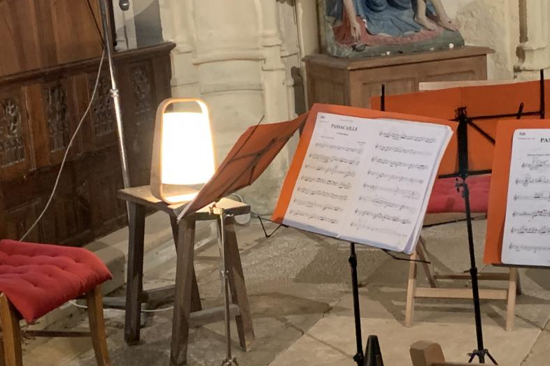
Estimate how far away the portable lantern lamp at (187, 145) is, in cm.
420.3
